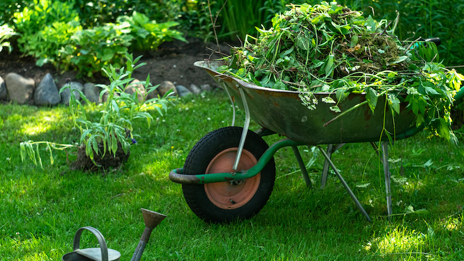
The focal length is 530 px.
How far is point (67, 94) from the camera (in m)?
5.789
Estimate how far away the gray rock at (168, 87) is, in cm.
596.9
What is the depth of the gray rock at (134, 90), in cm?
530.1
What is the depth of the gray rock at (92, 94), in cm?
578.9
